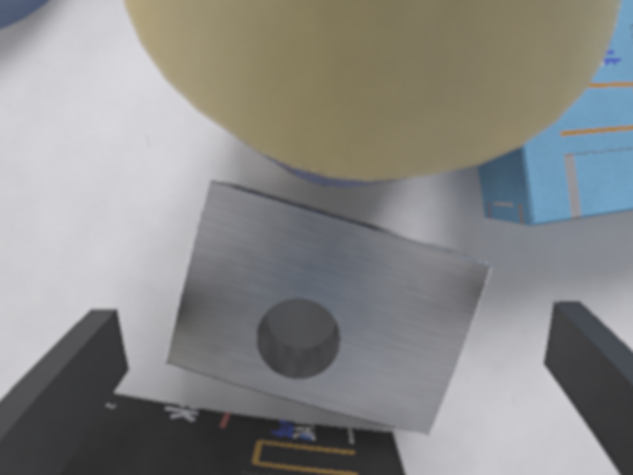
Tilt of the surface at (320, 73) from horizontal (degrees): 64
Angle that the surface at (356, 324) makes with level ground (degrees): 0
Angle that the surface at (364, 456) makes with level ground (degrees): 90
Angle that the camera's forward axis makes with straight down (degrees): 5
